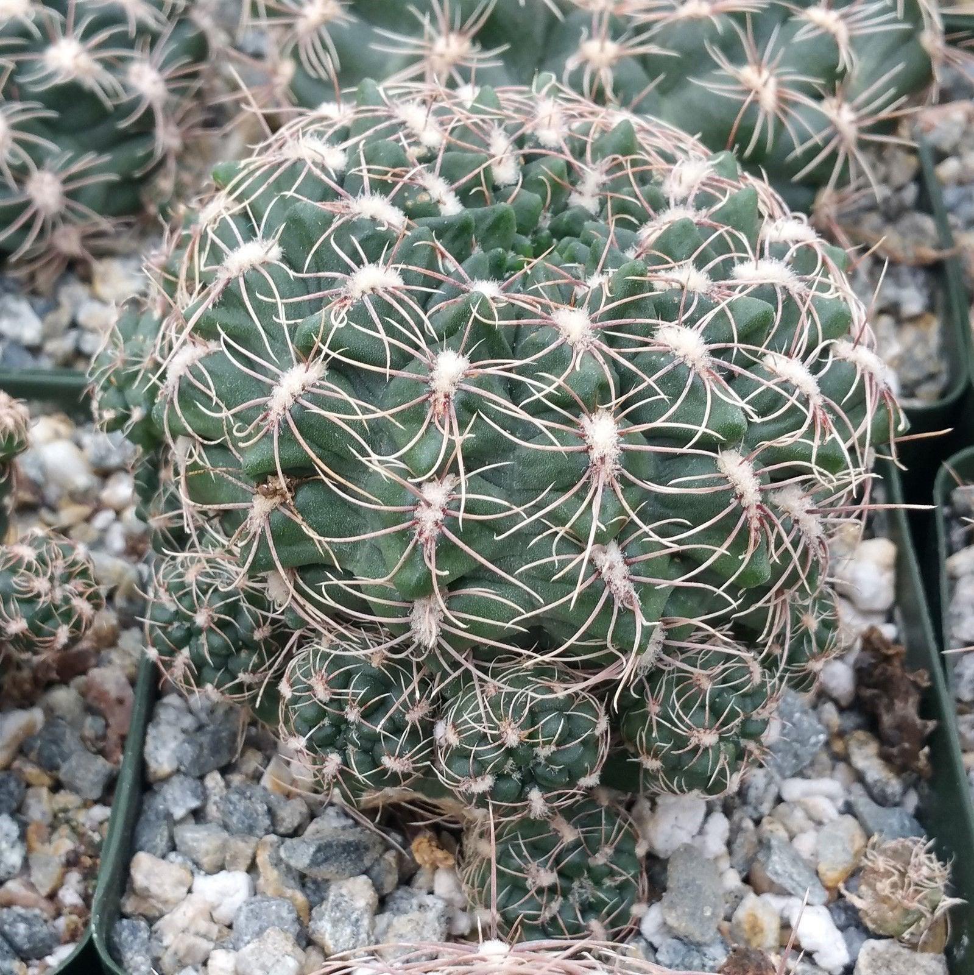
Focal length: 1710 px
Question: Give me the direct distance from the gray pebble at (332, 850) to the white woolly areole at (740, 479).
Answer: approx. 2.5 inches

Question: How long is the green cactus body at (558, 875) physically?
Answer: approx. 0.7 inches

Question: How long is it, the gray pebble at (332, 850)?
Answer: approx. 0.4 inches

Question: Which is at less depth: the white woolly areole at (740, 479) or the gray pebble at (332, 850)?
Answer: the white woolly areole

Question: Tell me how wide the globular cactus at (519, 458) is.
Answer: approx. 3.3 inches

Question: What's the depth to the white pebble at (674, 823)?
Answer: approx. 7.4 inches

